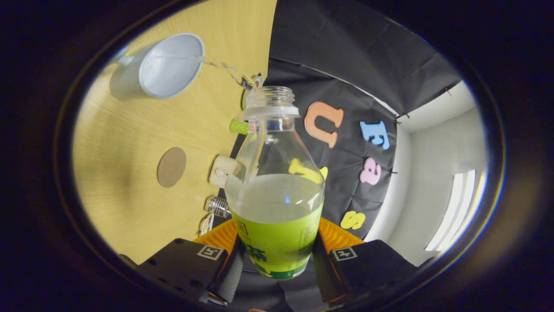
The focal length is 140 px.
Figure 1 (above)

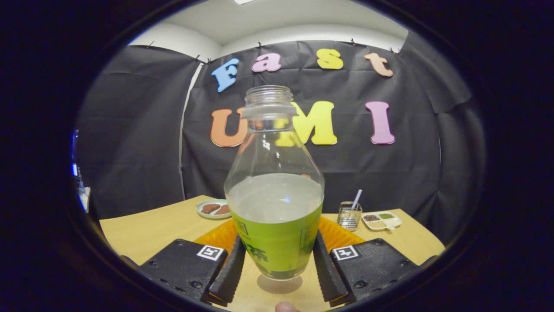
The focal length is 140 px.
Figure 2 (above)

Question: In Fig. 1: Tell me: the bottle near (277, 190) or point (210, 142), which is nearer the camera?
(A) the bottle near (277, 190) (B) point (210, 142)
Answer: (A) the bottle near (277, 190)

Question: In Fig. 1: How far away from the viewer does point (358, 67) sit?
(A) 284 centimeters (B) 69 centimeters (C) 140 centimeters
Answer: (B) 69 centimeters

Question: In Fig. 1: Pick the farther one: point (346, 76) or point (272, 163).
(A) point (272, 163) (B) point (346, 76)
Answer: (B) point (346, 76)

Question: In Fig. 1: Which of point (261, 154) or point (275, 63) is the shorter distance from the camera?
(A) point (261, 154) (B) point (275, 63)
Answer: (A) point (261, 154)

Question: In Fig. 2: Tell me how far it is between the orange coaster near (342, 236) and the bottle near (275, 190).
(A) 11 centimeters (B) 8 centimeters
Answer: (B) 8 centimeters

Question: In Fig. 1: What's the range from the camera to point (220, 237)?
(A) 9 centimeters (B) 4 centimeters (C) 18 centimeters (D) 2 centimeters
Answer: (A) 9 centimeters

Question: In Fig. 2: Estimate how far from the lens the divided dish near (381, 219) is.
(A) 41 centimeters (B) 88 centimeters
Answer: (A) 41 centimeters

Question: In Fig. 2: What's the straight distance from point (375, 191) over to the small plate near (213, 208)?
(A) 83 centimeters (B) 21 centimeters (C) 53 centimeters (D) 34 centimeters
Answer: (A) 83 centimeters

